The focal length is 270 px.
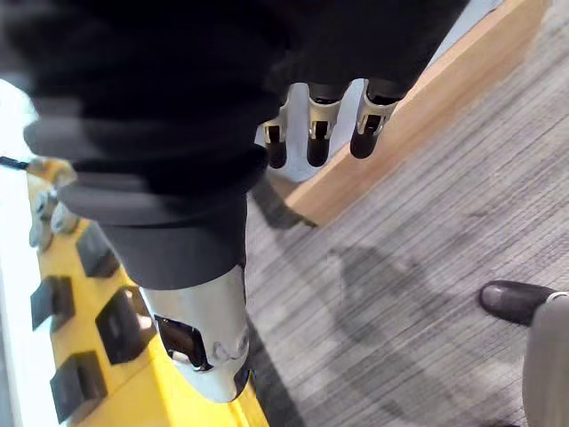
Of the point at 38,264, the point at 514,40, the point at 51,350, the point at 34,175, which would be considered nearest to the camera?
the point at 514,40

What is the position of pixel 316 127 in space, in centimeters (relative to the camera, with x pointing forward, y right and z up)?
(16.4, 2.3, 5.8)

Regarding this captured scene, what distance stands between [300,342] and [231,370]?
0.630 metres

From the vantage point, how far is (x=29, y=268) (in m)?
0.870

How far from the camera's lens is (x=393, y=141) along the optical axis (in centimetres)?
54.0

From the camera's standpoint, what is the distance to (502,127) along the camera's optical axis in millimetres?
557

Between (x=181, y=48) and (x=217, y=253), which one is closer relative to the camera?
(x=181, y=48)

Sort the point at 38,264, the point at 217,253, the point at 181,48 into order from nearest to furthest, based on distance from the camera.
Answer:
the point at 181,48 < the point at 217,253 < the point at 38,264

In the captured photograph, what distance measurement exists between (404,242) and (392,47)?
1.913 ft

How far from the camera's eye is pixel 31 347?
32.03 inches

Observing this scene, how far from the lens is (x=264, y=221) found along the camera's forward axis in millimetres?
767

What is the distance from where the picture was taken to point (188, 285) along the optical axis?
2.42 inches

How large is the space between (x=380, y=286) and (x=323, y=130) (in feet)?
1.691

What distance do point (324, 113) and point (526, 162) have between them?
0.600 meters

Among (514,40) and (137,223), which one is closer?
(137,223)

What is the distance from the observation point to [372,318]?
593mm

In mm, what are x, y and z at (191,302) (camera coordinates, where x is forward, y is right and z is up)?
(63, -20, -18)

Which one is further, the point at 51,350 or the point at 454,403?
the point at 51,350

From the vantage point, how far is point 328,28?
0.184 feet

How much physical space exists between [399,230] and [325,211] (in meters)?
0.168

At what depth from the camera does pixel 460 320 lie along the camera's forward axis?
52.7 cm

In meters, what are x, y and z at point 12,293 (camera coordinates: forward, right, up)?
(0.876, -0.869, -0.227)

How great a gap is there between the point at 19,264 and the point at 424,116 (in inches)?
50.39
